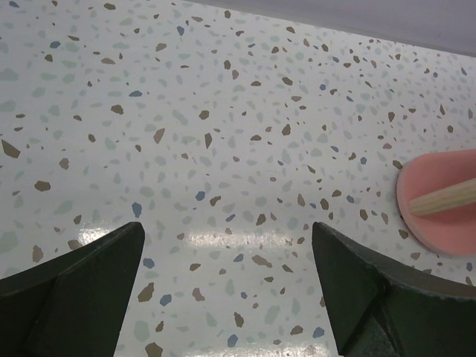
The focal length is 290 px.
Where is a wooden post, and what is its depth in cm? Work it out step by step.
Pixel: (446, 198)
Opposite edges: (441, 189), (447, 210)
Apparent size = √((447 - 441)² + (210 - 189)²) = 22 px
Physical size ≈ 3.1 cm
Depth = focal length × physical size / apparent size = 290 × 3.1 / 22 = 40.9 cm
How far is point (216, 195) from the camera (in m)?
0.427
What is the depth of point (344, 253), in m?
0.104
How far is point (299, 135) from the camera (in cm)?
49.6
